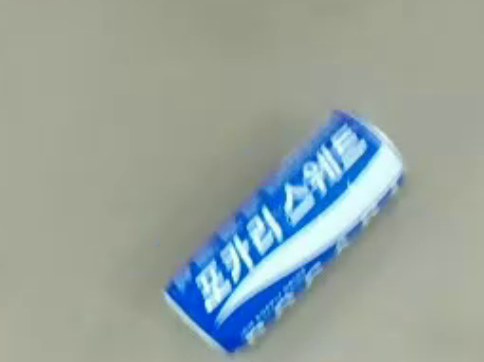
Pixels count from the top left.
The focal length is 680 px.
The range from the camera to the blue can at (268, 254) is 325 millimeters.
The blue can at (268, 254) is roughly 49 millimeters across.
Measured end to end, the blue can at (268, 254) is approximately 132 millimeters.
